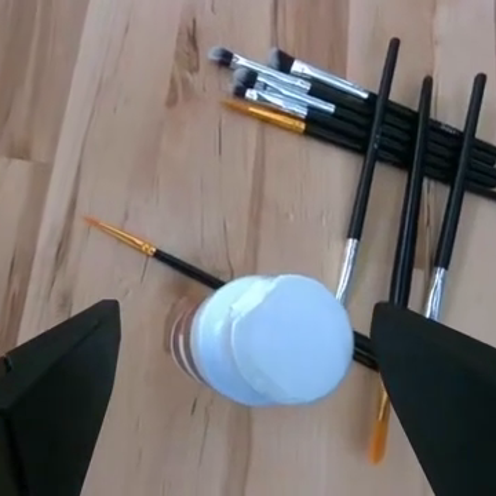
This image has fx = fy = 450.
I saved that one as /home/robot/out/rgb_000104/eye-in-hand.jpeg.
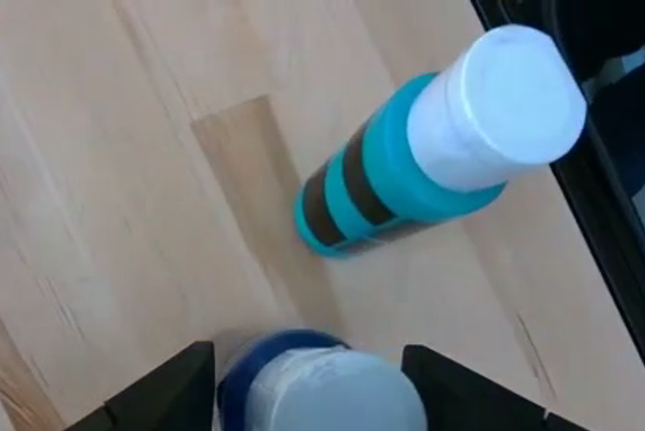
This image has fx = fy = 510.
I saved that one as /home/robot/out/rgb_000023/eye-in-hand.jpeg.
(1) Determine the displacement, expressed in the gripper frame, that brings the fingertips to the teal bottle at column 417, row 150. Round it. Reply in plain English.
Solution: I'd say 2 cm to the right, 5 cm up and 2 cm forward.
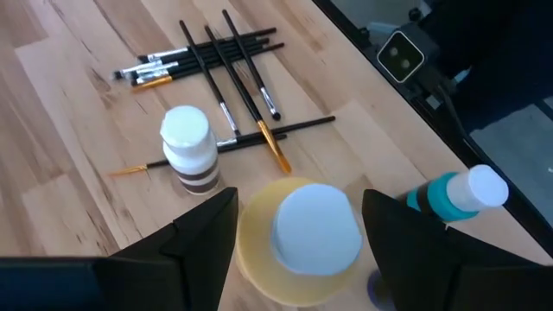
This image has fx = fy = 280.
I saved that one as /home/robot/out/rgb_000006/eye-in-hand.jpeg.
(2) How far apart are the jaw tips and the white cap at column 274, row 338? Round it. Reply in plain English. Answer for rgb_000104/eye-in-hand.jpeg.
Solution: About 2 cm from the white cap at column 274, row 338.
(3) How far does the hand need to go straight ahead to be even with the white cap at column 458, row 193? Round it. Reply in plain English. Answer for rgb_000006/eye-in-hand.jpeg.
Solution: Approximately 7 cm.
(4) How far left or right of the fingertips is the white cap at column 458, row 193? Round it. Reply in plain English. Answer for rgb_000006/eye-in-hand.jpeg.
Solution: It comes to 11 cm to the right.
